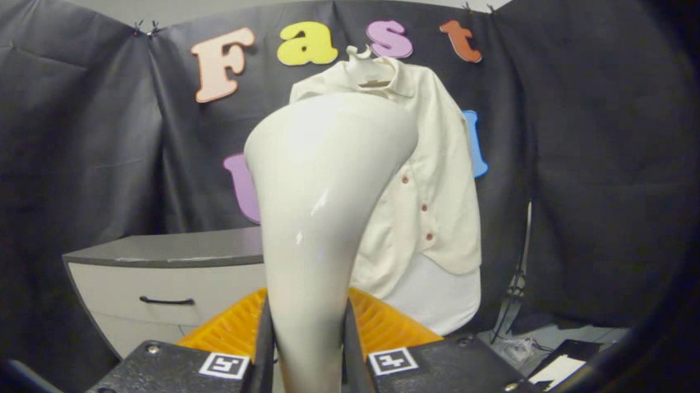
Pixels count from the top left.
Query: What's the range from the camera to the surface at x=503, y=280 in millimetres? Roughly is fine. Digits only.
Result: 1033
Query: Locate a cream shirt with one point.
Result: x=436, y=179
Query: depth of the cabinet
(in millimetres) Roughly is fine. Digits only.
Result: 347
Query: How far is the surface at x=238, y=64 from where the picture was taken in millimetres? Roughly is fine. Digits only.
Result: 813
